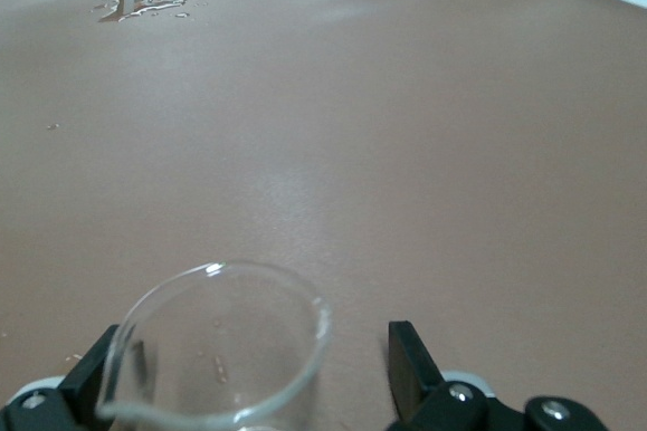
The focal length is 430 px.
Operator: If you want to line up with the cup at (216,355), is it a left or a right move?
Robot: left
